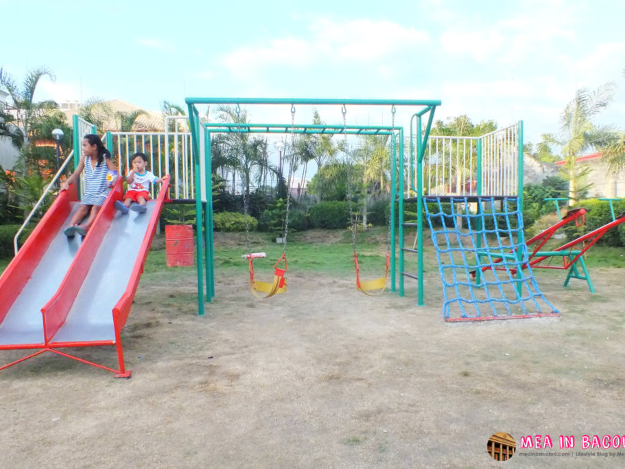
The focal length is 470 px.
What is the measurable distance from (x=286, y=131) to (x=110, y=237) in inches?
108

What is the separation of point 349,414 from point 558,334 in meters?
2.77

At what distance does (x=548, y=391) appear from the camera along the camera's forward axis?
3168 millimetres

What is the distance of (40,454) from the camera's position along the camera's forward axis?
2397 mm

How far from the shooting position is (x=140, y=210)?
215 inches

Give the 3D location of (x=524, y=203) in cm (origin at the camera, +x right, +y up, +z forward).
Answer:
(936, 136, 2087)

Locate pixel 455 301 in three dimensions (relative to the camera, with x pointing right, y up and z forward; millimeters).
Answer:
(1726, -802, 5688)

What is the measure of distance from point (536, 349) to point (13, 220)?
48.6 ft

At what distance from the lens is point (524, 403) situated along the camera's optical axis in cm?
297

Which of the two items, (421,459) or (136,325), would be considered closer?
(421,459)

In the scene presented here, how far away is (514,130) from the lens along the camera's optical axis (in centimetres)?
634

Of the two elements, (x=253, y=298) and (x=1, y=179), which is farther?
(x=1, y=179)

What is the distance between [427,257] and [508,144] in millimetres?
5749

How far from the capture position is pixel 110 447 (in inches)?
97.3

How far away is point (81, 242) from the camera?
4.92m

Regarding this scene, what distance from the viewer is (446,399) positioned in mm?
3057

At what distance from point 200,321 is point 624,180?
2491 cm

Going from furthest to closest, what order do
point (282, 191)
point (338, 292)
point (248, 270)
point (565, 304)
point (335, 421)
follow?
point (282, 191) → point (248, 270) → point (338, 292) → point (565, 304) → point (335, 421)

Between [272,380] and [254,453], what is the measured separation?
1063 millimetres

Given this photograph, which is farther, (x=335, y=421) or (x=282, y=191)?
(x=282, y=191)

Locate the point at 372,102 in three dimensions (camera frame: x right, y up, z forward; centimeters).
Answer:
(69, 151, 540)

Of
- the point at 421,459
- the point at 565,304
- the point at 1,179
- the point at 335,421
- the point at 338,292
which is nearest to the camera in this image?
the point at 421,459

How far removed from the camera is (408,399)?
10.1 feet
